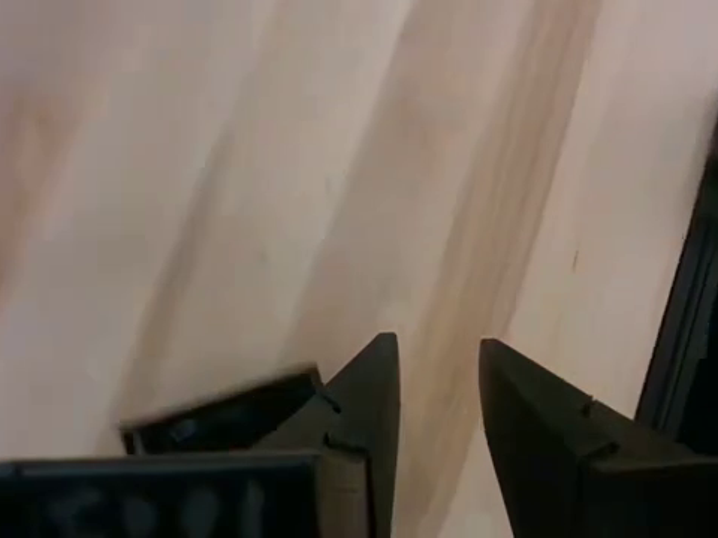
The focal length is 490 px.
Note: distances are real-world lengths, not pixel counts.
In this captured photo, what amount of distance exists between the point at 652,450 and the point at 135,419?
0.173m

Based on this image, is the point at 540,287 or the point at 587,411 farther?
the point at 540,287

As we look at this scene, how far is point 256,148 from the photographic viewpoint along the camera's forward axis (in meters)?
0.191

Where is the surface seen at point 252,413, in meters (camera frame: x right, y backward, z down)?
(-0.039, -0.180, 0.053)

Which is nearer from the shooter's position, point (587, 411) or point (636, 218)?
point (587, 411)

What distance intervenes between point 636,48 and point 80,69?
230mm

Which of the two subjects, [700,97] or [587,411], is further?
[700,97]

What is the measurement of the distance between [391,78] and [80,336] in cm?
15.3

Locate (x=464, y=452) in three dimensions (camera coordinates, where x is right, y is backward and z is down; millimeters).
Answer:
(43, -192, 74)

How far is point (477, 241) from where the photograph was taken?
0.648 feet

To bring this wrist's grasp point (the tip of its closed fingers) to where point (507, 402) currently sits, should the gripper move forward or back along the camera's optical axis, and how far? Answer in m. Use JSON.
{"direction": "back", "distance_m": 0.026}

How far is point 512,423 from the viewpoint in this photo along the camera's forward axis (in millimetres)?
80

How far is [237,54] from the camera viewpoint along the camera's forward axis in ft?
0.631

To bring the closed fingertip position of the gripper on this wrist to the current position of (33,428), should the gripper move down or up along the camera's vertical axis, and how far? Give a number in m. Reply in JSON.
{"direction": "down", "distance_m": 0.036}

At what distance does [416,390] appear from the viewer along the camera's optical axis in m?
0.191

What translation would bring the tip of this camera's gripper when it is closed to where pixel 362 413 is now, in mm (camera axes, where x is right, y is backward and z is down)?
(-19, 39, 1)

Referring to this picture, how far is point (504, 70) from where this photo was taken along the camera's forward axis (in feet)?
0.666

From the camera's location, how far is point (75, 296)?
18.1cm

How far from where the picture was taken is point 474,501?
191 mm

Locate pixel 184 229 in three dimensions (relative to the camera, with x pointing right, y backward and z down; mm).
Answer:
(-64, -187, -15)

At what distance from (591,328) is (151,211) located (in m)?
0.183

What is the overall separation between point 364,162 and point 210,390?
10.5 centimetres

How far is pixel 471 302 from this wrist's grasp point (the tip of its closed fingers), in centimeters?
9.2

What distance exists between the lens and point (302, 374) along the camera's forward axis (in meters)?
0.186

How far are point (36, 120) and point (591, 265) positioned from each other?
0.730ft
